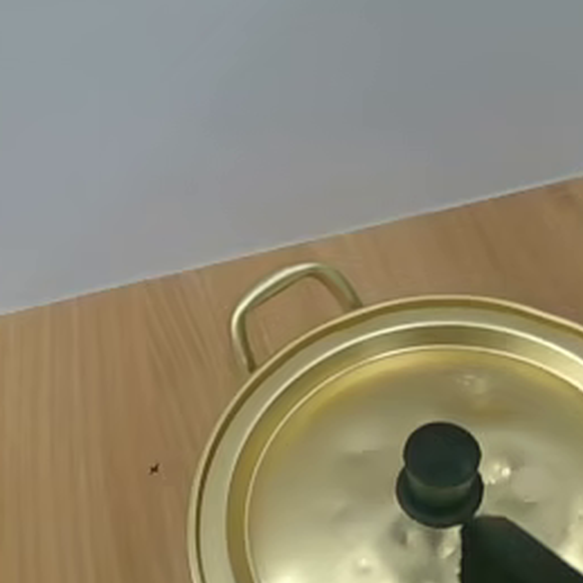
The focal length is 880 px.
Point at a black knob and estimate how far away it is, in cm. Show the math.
Location: (440, 471)
Edge pixels: (440, 422), (440, 527)
Apparent span = 527 - 422 = 105 px
True span ≈ 3.4 cm
Distance from the camera = focal length × true span / apparent span = 880 × 3.4 / 105 = 28.5 cm
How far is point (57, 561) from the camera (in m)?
0.370
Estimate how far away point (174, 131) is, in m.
0.397
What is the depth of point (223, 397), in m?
0.412
